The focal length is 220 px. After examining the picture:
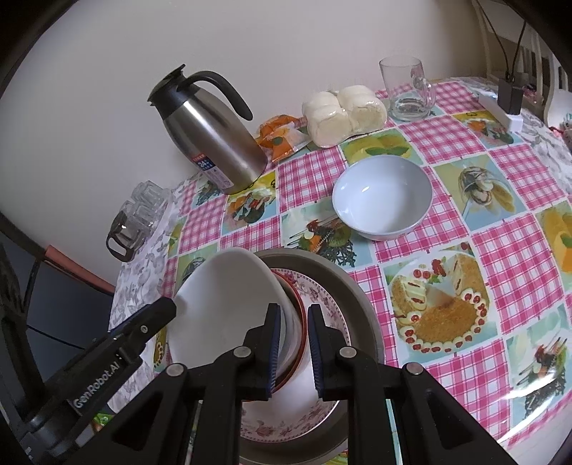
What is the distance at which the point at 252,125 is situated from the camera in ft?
1.624

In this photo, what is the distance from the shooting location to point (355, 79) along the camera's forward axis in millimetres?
395

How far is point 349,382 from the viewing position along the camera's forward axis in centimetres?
6.6

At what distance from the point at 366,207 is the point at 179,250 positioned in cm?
38.2

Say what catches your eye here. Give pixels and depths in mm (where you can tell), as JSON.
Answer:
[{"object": "glass mug", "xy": [407, 89]}, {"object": "white bowl", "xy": [228, 300], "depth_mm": 168}, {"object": "red-rimmed bowl", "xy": [298, 315]}]

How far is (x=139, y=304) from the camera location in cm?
43.6

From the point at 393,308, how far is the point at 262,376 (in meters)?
0.186

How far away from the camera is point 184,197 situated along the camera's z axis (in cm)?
54.6

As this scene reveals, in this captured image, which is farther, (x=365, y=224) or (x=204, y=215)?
(x=204, y=215)

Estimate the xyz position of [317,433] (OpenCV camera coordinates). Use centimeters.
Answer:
(2.3, 14.9, 13.5)

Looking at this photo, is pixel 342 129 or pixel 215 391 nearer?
pixel 215 391

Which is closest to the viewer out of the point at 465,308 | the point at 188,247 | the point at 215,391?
the point at 215,391

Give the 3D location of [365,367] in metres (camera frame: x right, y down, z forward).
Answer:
(0.027, 0.041, 0.067)

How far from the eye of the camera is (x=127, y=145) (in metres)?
0.475

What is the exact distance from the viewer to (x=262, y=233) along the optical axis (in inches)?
13.61

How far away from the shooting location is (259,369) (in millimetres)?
72

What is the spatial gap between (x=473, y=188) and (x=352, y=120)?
0.223m

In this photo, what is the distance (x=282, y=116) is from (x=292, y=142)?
4.56 inches
